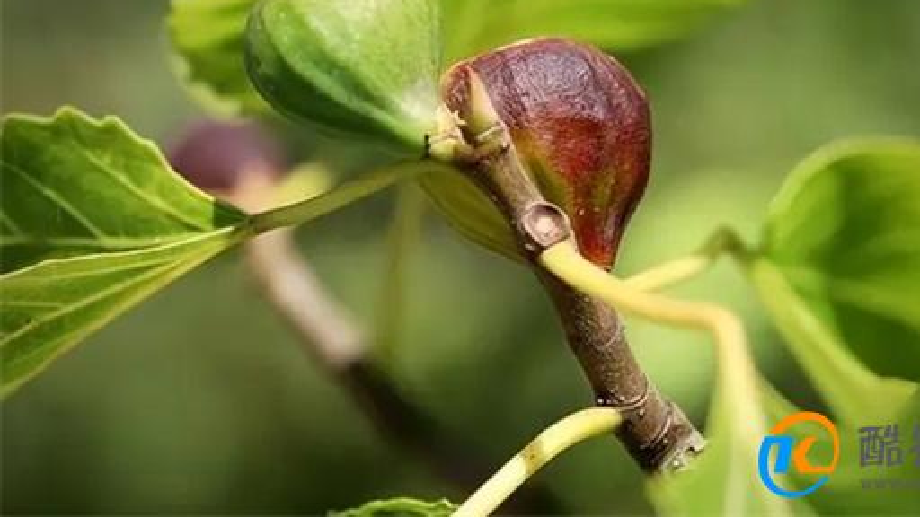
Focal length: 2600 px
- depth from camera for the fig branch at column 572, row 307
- 19.4 inches
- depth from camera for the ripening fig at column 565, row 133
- 19.7 inches
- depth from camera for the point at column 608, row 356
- 19.4 inches
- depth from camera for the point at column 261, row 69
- 19.5 inches
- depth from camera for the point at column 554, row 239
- 19.0 inches
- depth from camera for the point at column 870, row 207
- 23.9 inches
